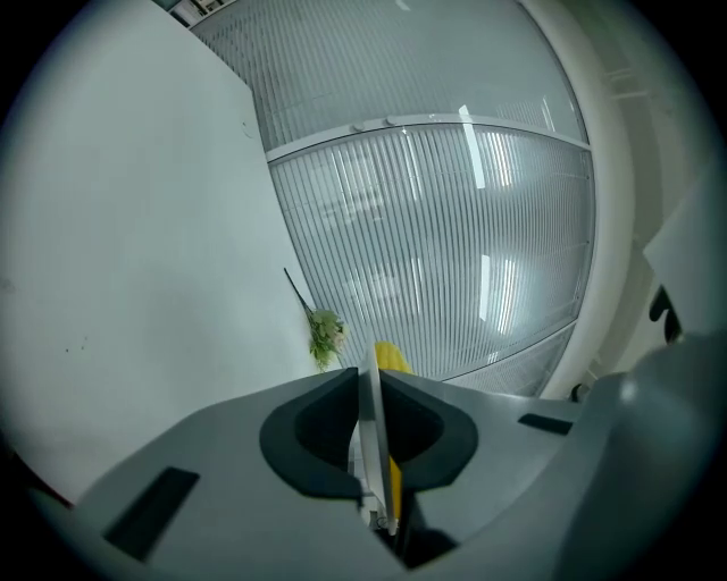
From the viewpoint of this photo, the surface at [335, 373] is 9.7 centimetres away.
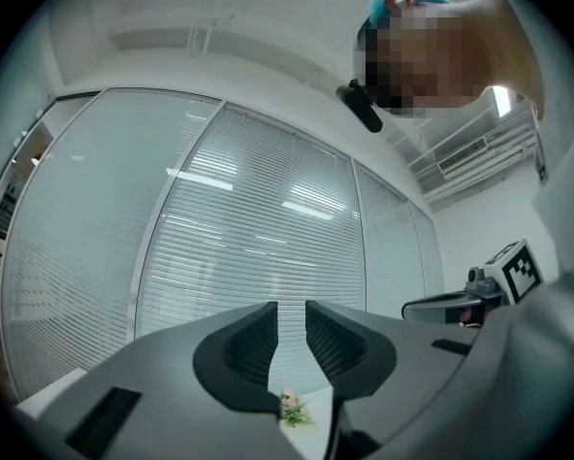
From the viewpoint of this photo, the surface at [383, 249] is 96.8 centimetres away.
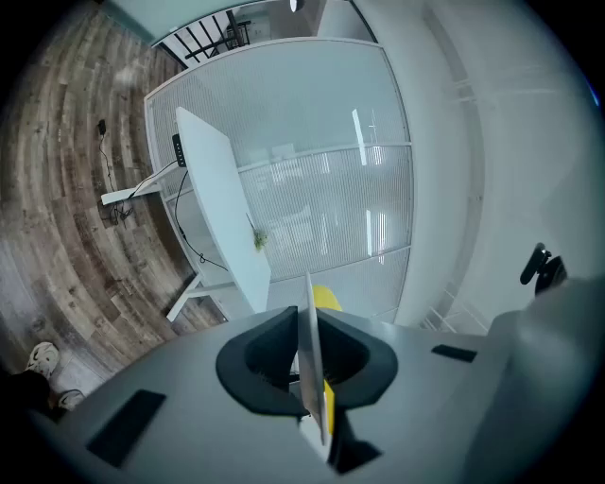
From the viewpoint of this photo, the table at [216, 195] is 60.7 centimetres away.
